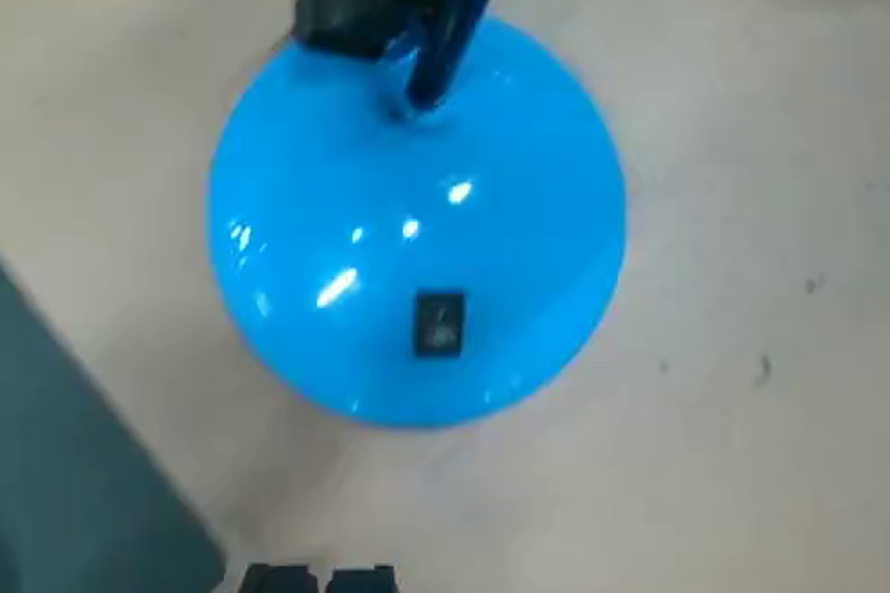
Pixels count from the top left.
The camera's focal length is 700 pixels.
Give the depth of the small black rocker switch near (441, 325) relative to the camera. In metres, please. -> 0.195 metres.
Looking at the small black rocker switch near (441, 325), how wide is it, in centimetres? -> 1.4 centimetres.
